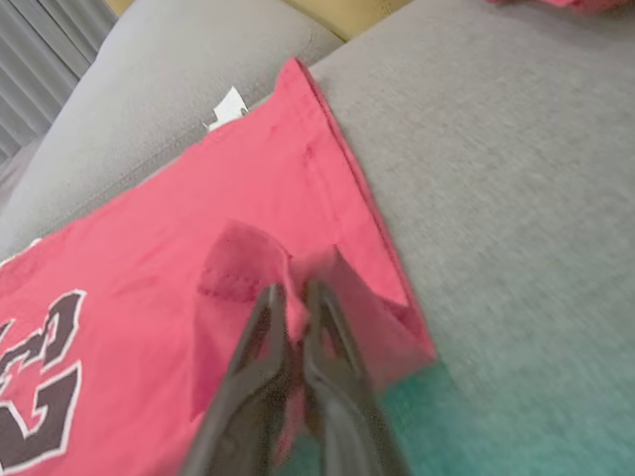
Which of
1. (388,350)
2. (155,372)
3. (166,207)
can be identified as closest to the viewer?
(388,350)

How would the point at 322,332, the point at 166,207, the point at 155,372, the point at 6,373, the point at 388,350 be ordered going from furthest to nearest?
the point at 166,207, the point at 6,373, the point at 155,372, the point at 388,350, the point at 322,332

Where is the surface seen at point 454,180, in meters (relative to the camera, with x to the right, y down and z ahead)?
(0.048, -0.020, 0.177)

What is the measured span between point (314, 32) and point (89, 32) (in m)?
3.370

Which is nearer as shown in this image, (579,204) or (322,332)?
(322,332)

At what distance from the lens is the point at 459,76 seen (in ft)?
0.745

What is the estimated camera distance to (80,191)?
578 mm

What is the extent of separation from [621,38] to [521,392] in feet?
0.491

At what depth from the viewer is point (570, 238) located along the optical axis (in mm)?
140

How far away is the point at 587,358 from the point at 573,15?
16.8 centimetres

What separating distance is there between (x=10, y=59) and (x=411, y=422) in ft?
13.226

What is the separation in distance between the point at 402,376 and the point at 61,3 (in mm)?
3881

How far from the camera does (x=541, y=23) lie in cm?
22.8

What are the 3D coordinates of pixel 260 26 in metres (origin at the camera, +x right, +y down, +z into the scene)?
(-0.076, -0.281, 0.656)

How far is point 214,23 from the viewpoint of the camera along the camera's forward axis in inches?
31.16

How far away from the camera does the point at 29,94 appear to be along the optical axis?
3427 mm

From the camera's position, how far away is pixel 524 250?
0.144 metres

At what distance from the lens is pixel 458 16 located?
0.918 feet

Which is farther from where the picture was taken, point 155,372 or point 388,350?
point 155,372

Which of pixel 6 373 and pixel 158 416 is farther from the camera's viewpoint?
pixel 6 373

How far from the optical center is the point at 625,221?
0.136 meters

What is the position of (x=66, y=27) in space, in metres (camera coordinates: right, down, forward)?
(-1.711, -1.442, 3.290)

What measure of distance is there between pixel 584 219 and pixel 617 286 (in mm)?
24
